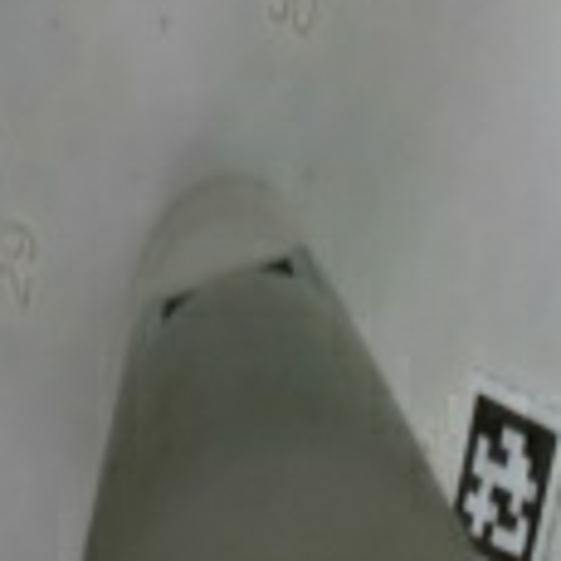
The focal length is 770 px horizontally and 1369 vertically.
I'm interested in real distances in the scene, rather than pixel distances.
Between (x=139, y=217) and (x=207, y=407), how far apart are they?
0.287ft

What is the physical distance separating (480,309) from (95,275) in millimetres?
81

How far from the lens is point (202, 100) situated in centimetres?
15.3

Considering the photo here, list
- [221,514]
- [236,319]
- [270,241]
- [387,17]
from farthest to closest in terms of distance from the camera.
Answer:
[387,17] > [270,241] > [236,319] > [221,514]

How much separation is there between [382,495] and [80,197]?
0.10m

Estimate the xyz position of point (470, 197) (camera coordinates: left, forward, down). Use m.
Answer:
(-0.040, 0.161, -0.010)

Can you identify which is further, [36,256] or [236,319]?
[36,256]

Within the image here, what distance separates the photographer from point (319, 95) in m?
0.15

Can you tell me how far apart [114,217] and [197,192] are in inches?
0.66

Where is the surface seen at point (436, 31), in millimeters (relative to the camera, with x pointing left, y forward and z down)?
(-32, 157, -29)

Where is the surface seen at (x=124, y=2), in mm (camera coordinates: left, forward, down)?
(30, 149, -30)

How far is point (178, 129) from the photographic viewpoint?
153 millimetres

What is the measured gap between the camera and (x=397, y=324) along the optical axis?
163mm

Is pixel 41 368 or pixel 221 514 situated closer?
pixel 221 514

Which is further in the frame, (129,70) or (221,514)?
(129,70)

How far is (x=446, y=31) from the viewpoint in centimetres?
15.7

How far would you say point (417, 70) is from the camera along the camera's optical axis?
0.16 m

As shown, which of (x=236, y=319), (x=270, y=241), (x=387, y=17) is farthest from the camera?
(x=387, y=17)

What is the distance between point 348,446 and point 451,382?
108 millimetres

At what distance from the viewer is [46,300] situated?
153 millimetres

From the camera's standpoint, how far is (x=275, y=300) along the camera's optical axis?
0.09m

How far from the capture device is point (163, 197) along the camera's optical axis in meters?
0.15
